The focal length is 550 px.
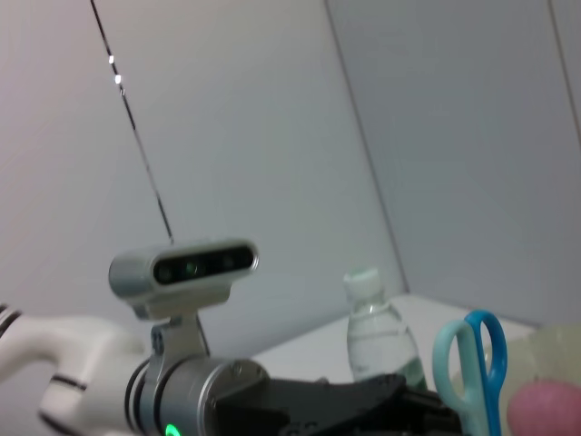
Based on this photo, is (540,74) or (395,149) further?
(395,149)

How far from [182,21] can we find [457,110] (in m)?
0.428

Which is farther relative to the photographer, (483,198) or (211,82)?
(211,82)

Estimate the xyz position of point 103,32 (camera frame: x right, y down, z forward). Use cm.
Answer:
(-28.0, -27.0, 80.2)

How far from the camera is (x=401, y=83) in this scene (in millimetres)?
770

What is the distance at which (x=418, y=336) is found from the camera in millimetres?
759

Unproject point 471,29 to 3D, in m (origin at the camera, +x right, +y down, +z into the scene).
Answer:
(0.197, -0.213, 0.624)

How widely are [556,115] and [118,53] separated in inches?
23.46

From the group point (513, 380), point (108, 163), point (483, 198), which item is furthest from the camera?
point (108, 163)

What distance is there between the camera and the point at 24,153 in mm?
769

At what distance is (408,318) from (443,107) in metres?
0.320

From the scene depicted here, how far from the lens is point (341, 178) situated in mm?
911

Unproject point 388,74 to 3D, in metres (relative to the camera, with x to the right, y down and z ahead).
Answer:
(0.132, -0.208, 0.790)

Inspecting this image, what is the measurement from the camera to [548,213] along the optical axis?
610 mm

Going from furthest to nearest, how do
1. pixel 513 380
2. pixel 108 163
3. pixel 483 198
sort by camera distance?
pixel 108 163, pixel 483 198, pixel 513 380

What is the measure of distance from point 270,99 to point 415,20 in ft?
0.863

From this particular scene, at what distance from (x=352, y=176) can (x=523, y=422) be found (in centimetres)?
54.0

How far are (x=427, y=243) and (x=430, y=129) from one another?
189 mm

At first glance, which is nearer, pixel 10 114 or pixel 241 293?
pixel 10 114

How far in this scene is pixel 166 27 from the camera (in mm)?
823

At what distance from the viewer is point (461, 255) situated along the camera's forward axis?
77.7 cm

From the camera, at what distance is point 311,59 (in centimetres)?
88.1

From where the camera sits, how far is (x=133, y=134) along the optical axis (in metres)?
0.822
